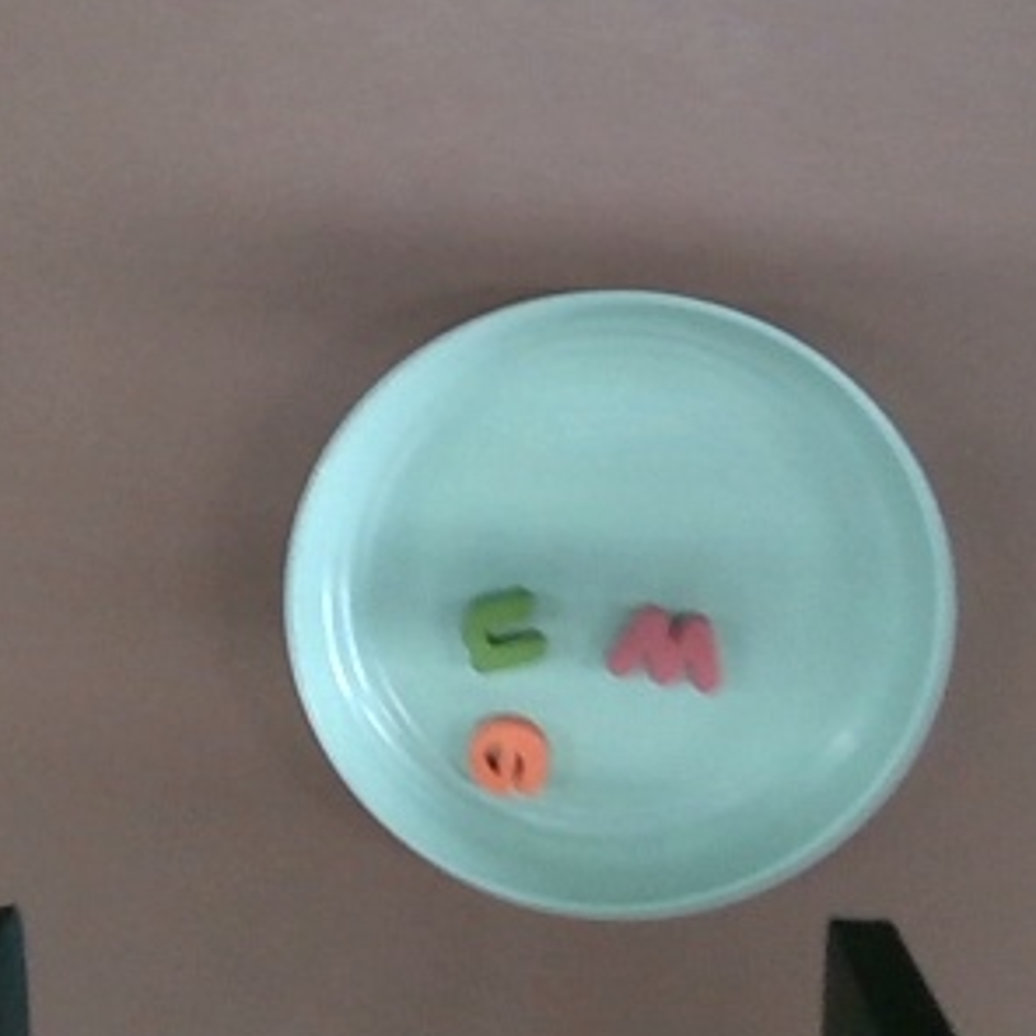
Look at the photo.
Width-wise, the blue plate comes in at one hundred ninety-seven millimetres.
